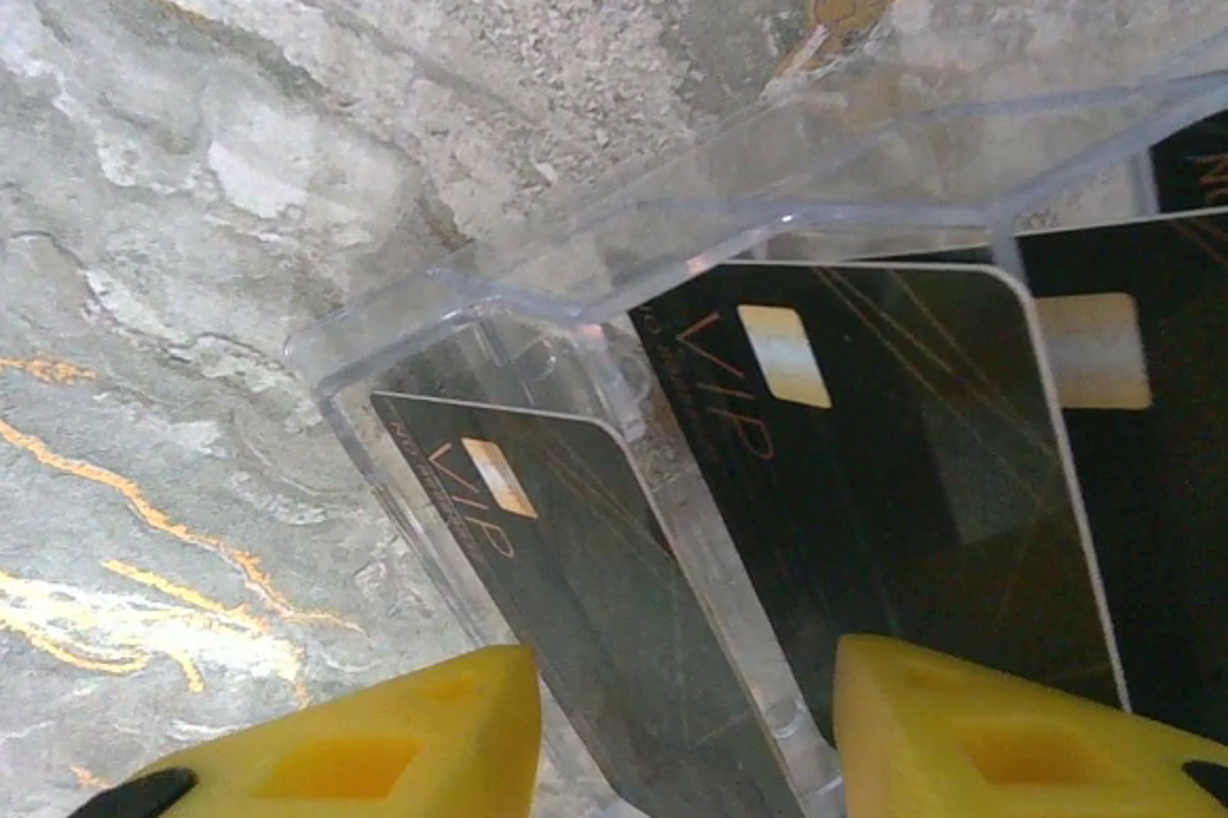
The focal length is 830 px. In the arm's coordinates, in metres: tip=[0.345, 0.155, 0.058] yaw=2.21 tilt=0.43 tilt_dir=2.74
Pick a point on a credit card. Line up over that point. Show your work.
Credit card: pixel (571, 578)
Spot straight below the gripper: (664, 643)
Offset right in the image ≈ -0.009 m
Offset up in the image ≈ 0.008 m
Image right, in the arm's axes = (cos(yaw), sin(yaw)) = (cos(2.21), sin(2.21)) = (-0.597, 0.803)
Image up, in the arm's axes = (-sin(yaw), cos(yaw)) = (-0.803, -0.597)
Move = offset right · image right + offset up · image up = -0.009 · (-0.597, 0.803) + 0.008 · (-0.803, -0.597) = (-0.001, -0.012) m
Goal = tip + move = (0.345, 0.155) + (-0.001, -0.012) = (0.344, 0.143) m
Distance to move = √((-0.001)² + (-0.012)²) = 0.012 m
Lined up to begin with (within 0.02 m)? 0.012 < 0.02, so yes
